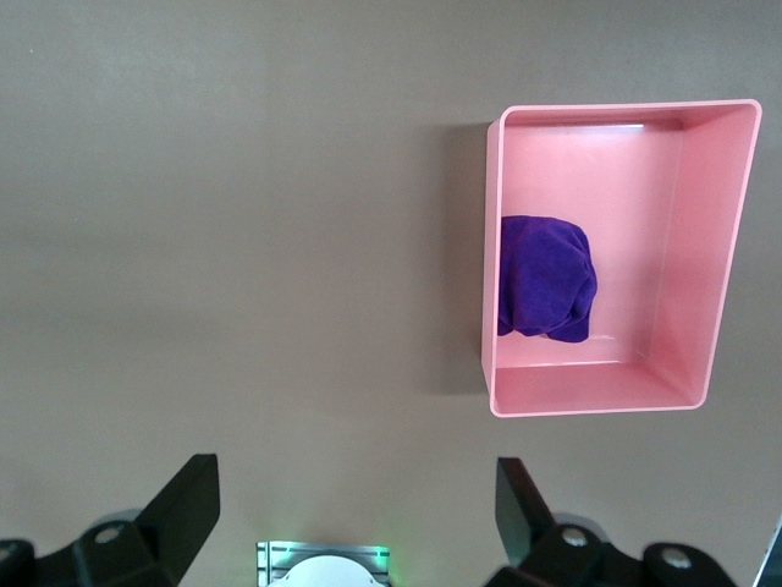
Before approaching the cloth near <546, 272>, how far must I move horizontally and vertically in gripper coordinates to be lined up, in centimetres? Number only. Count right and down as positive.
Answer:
18.4, -4.3
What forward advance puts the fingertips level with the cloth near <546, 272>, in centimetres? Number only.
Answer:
36.9
